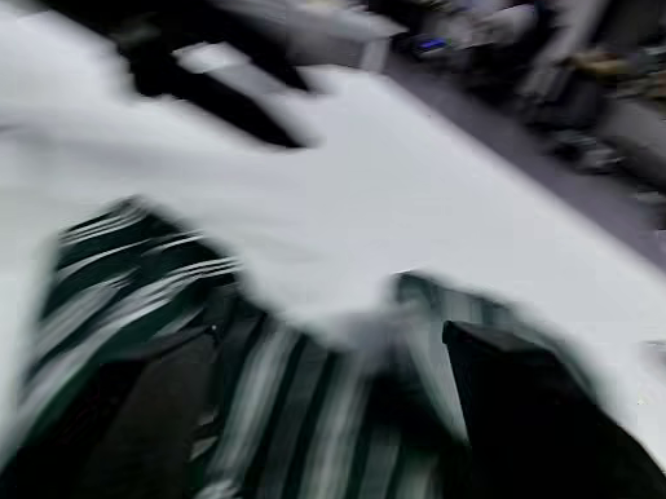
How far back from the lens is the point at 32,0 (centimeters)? 18
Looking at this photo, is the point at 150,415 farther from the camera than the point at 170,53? Nope.
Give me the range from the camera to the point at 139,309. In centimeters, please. 17
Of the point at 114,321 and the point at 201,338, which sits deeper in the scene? point at 114,321
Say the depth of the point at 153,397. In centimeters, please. 7
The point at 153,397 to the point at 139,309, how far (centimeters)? 12
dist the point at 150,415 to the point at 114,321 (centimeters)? 12
